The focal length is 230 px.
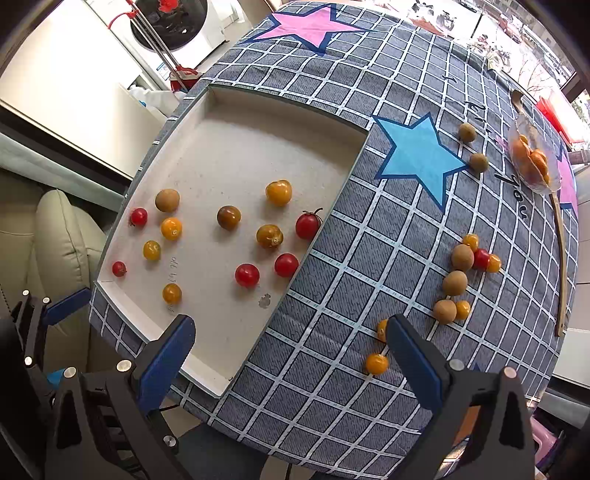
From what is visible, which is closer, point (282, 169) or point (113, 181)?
point (282, 169)

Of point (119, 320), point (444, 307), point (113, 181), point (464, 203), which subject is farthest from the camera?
point (113, 181)

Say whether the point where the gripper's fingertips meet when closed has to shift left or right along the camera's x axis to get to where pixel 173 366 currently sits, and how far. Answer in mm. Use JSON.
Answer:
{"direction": "left", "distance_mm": 50}

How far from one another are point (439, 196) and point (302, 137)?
16.5cm

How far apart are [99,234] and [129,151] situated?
349 mm

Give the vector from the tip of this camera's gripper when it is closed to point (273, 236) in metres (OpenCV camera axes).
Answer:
(-0.015, -0.050, 0.072)

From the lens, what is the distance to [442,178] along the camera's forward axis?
206mm

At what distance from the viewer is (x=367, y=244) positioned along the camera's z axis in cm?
20.9

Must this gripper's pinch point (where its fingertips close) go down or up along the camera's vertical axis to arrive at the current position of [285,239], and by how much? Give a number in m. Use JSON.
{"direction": "up", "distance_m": 0.048}

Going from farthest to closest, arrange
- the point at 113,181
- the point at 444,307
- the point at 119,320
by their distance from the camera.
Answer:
1. the point at 113,181
2. the point at 119,320
3. the point at 444,307

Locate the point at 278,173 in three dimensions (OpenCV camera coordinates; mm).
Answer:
(-12, -81, 226)

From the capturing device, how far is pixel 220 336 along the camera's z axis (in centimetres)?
21.3

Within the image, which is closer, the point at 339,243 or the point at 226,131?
the point at 339,243

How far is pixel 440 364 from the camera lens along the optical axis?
2.45 inches

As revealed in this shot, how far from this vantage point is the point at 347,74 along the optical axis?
0.23 meters

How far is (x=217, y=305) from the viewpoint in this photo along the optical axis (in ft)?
0.71

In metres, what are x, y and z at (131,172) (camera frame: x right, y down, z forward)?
(-0.662, -0.330, 0.738)

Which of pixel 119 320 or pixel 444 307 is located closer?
pixel 444 307

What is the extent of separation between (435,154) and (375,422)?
313mm

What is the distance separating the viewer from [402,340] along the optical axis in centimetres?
8.5

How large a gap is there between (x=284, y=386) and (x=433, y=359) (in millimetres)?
177

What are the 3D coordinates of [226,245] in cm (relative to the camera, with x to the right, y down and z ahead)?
(-6.3, -0.6, 22.2)

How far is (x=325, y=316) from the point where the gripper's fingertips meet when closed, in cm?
8.7

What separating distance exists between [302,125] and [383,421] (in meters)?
0.34

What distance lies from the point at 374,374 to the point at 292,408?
0.09m

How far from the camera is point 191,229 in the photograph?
229 mm

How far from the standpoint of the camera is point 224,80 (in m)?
0.26
